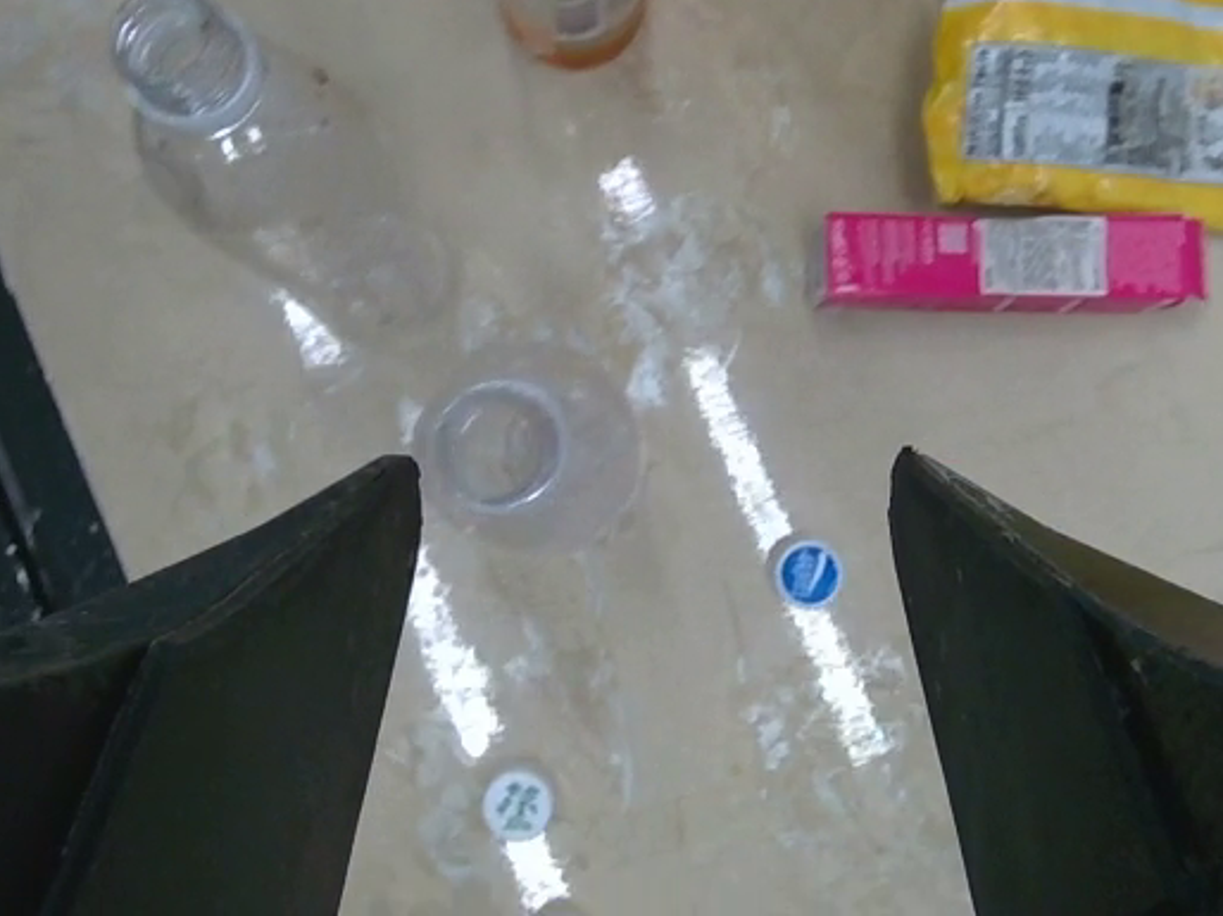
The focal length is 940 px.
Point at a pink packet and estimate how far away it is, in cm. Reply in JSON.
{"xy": [1062, 262], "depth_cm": 39.6}
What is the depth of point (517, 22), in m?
0.394
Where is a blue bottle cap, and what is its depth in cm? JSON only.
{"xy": [810, 569], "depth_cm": 39.8}
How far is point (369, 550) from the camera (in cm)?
12.2
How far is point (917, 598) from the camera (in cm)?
13.3
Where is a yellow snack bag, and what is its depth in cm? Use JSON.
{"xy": [1183, 48], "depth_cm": 40.8}
